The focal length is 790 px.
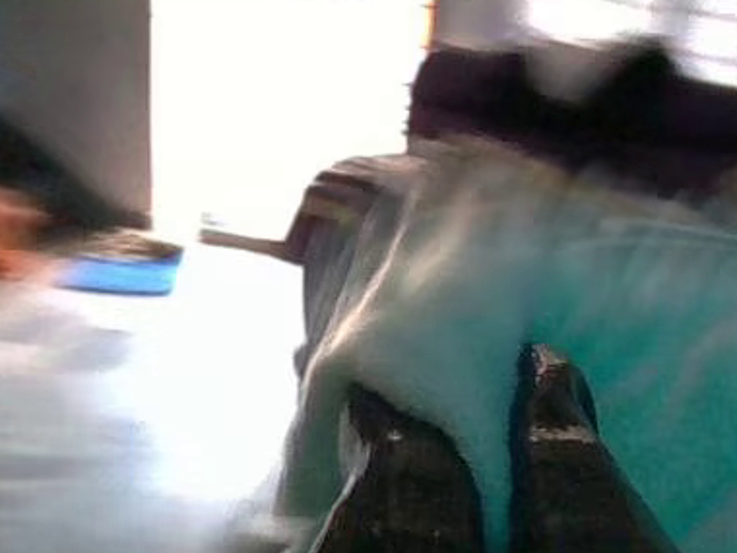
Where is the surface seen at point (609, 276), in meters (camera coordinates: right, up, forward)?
(0.038, 0.000, 0.122)

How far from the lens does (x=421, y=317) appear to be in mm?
92

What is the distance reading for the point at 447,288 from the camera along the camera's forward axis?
0.326 feet

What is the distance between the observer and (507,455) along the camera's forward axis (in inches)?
3.04

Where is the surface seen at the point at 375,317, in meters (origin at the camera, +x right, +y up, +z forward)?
(0.001, -0.005, 0.092)

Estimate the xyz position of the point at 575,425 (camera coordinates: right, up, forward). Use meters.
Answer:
(0.020, -0.015, 0.076)

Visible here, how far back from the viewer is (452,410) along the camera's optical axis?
7.9 centimetres

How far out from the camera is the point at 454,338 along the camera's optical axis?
90 millimetres

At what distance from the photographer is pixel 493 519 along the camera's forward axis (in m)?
0.070

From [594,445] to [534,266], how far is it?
4.8cm

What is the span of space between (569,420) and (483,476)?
11 millimetres

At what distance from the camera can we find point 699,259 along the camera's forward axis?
12.7 centimetres

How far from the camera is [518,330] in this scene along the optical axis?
10.2 centimetres

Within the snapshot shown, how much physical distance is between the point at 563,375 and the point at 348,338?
0.025 m

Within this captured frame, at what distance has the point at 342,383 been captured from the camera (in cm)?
8.8
